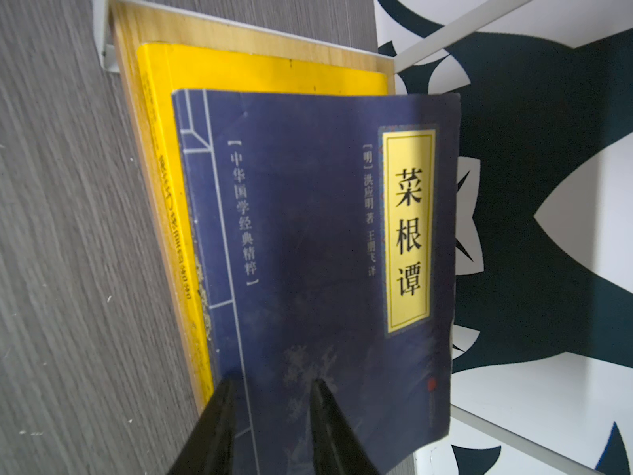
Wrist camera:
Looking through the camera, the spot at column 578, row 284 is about 0.26 m away.
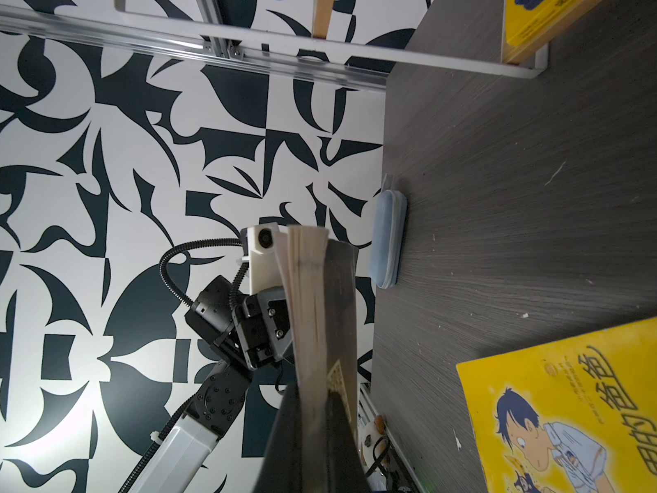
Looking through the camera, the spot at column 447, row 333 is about 0.37 m away.
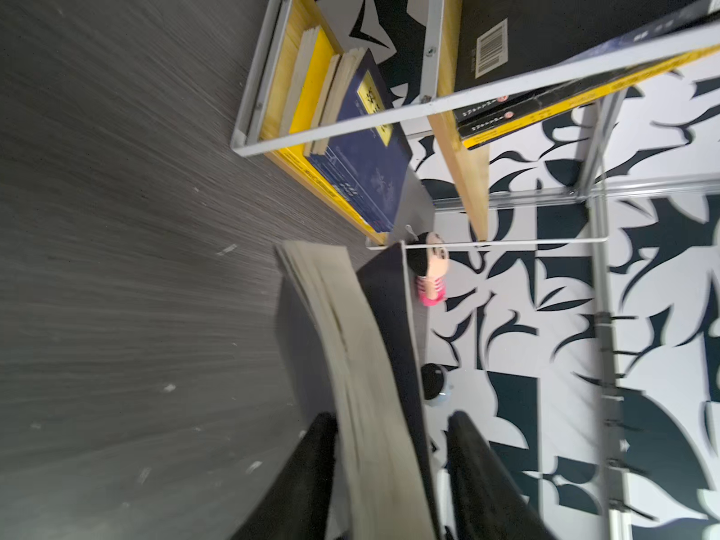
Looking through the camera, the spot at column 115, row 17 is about 0.22 m away.
